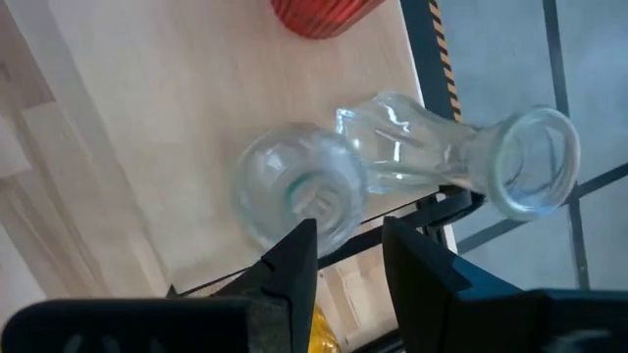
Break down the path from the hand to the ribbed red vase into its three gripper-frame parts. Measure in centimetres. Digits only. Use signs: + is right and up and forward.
-1.1, 7.5, 9.1
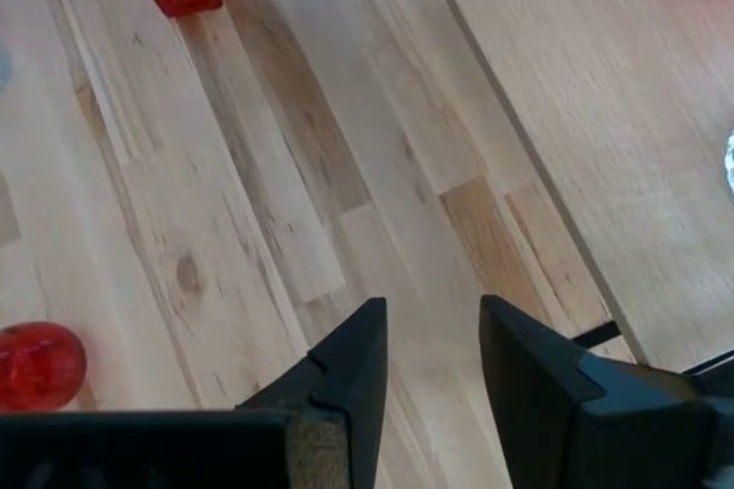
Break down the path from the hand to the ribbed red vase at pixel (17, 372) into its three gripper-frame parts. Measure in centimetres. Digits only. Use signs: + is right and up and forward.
-25.6, -13.0, 14.7
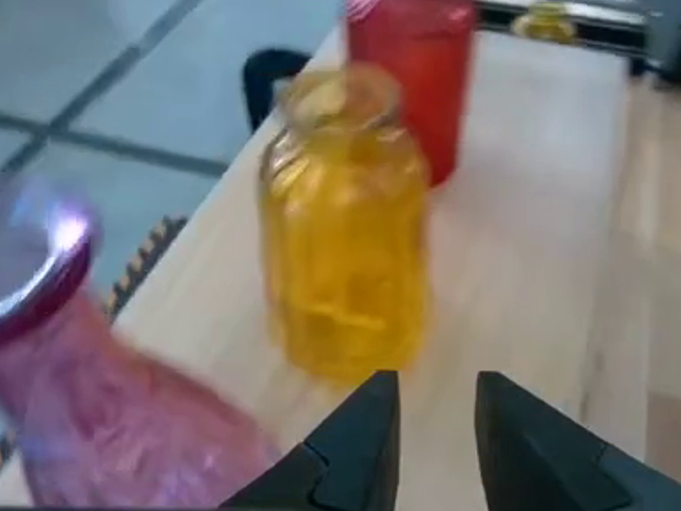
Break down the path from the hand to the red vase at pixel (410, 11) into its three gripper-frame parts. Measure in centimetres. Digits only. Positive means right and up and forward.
-0.3, 8.5, 16.0
